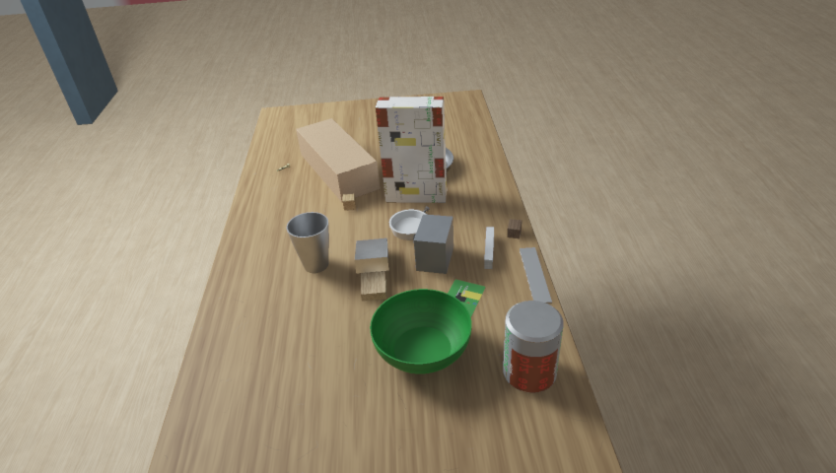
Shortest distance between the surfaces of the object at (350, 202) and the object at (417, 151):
0.060 metres
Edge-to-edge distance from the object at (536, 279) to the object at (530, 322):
0.100 metres
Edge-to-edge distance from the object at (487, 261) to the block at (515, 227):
0.024 metres
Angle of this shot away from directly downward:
52°
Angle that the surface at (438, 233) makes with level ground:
0°
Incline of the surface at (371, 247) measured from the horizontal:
14°
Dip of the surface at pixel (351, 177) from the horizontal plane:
90°
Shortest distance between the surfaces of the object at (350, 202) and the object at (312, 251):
0.138 metres
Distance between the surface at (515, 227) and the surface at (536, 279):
0.124 metres
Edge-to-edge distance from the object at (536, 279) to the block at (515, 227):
0.030 metres
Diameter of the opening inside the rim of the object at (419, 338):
0.141 metres
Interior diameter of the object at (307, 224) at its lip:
0.067 metres
